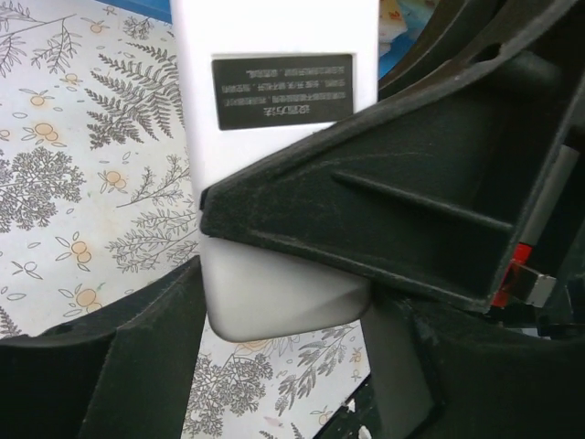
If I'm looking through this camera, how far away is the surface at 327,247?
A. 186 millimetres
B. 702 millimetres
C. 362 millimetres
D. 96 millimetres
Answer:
D. 96 millimetres
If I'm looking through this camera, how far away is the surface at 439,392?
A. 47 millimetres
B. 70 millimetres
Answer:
B. 70 millimetres
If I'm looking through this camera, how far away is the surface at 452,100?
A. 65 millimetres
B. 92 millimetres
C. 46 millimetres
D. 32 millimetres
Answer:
B. 92 millimetres
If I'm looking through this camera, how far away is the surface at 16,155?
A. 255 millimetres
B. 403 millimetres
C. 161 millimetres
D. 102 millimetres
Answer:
A. 255 millimetres
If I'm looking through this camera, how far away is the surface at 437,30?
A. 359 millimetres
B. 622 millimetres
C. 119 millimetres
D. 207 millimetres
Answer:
C. 119 millimetres
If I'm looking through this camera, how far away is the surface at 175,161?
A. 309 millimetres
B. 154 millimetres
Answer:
A. 309 millimetres
